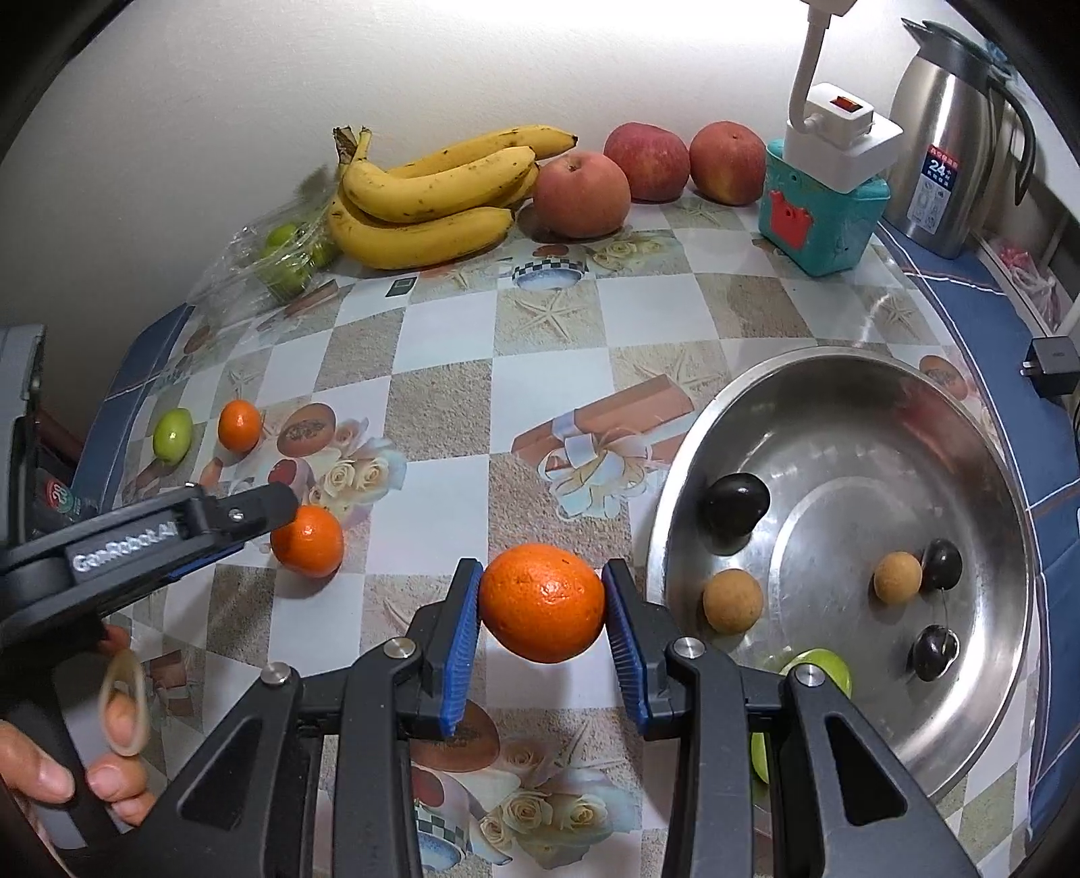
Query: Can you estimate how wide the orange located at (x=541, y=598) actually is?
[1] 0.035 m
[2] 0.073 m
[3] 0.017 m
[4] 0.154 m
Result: [1] 0.035 m
